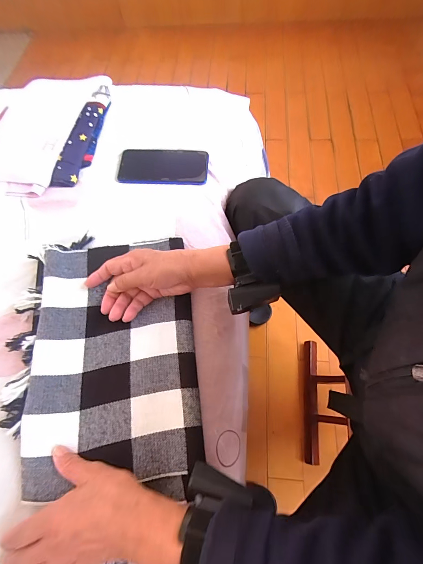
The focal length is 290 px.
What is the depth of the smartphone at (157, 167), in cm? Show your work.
Edges: (118, 165), (208, 168)
Physical span parallel to the image plane ≈ 16.9 cm
Span in the image = sqrt((208 - 118)^2 + (168 - 165)^2) = 90 px
Depth = focal length * physical span / span in the image = 290 * 16.9 / 90 = 54.5 cm
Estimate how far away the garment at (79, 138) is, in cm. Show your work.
Edges: (99, 101), (63, 187)
Physical span parallel to the image plane ≈ 18.2 cm
Span in the image = sqrt((99 - 63)^2 + (187 - 101)^2) = 93 px
Depth = focal length * physical span / span in the image = 290 * 18.2 / 93 = 56.8 cm
